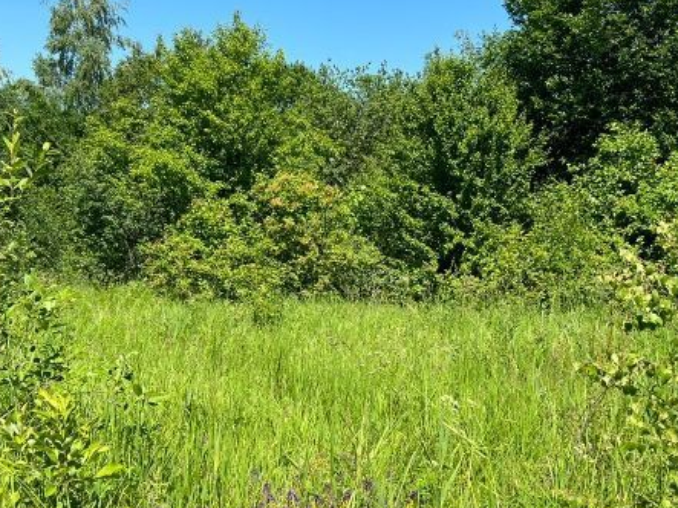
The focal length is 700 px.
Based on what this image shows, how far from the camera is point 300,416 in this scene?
4017 millimetres

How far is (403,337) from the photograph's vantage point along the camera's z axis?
22.2ft

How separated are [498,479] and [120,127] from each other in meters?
28.2

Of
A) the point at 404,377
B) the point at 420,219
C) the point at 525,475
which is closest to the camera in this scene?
the point at 525,475

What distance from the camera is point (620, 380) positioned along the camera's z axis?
1790mm

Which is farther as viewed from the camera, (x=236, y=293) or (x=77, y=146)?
(x=77, y=146)

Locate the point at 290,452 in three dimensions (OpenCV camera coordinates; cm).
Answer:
(-23, 95, 340)

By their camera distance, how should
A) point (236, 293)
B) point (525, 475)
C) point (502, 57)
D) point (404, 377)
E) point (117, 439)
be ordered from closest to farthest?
1. point (525, 475)
2. point (117, 439)
3. point (404, 377)
4. point (236, 293)
5. point (502, 57)

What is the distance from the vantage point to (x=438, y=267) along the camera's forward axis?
16339 mm

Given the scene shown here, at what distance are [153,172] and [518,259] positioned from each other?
42.0 ft

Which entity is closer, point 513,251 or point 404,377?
point 404,377

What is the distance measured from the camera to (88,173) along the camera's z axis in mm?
26053

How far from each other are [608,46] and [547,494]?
18606 mm

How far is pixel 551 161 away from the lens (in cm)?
2044

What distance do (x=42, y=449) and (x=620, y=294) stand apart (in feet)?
6.13

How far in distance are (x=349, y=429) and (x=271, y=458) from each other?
1.93 ft

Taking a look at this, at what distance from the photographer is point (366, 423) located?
3742 millimetres

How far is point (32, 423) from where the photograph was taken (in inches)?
102

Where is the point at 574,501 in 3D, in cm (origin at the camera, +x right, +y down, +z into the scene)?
(73, 76, 216)

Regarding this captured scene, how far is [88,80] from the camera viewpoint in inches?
1423

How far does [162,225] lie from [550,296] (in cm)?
1762

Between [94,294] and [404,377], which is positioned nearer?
[404,377]

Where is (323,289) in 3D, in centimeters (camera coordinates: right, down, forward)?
(-35, 84, 1649)
